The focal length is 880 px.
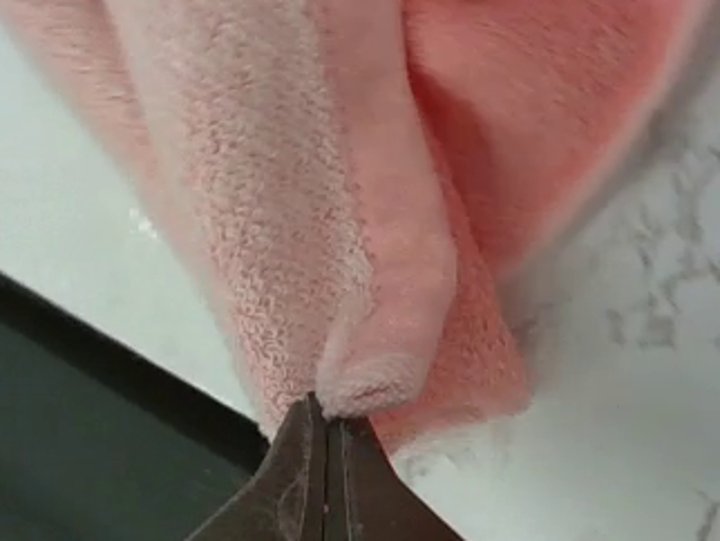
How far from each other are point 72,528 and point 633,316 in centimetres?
16.4

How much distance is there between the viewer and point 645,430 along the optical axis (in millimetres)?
163

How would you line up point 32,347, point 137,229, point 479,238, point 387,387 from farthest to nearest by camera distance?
point 32,347
point 137,229
point 479,238
point 387,387

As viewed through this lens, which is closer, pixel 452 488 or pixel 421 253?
pixel 421 253

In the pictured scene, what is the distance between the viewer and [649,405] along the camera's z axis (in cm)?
16.1

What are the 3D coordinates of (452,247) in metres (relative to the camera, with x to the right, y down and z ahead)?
(0.016, -0.004, 0.153)

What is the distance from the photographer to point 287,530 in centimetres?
8.9

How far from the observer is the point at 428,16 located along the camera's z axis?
0.504 feet

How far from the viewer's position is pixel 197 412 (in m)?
0.21

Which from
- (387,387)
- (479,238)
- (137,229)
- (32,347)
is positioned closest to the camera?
(387,387)

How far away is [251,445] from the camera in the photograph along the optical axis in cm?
20.8

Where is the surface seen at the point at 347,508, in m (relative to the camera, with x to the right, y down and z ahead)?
(-0.001, 0.026, 0.096)

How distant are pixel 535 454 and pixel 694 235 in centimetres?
5.3

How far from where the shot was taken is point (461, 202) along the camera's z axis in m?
0.16

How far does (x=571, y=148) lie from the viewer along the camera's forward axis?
0.506 feet

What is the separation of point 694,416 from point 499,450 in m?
0.04

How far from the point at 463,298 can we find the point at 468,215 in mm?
16

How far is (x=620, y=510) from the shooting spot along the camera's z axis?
0.550 ft

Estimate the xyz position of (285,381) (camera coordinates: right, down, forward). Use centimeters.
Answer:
(-1.4, 2.0, 15.7)

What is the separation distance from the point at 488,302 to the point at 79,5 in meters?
0.09

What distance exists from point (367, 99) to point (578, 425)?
0.244 ft
